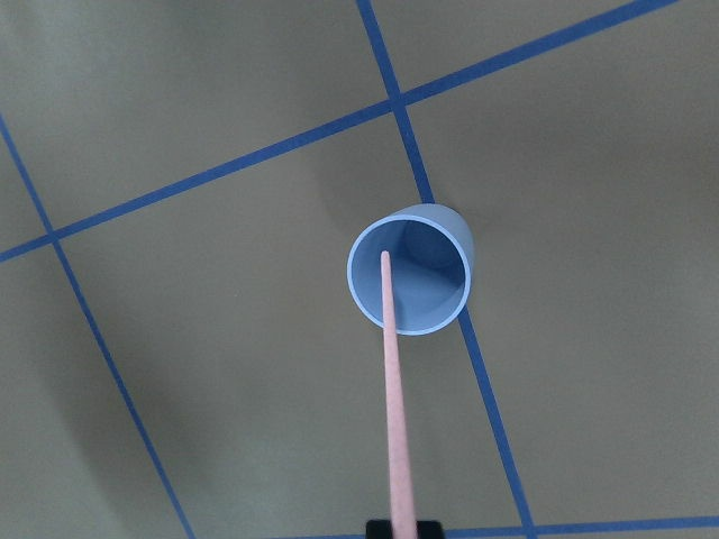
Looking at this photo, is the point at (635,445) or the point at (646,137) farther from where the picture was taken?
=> point at (635,445)
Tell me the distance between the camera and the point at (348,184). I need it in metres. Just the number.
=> 0.431
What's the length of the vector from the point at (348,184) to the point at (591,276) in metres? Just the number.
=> 0.203
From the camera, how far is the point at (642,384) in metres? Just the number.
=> 0.403
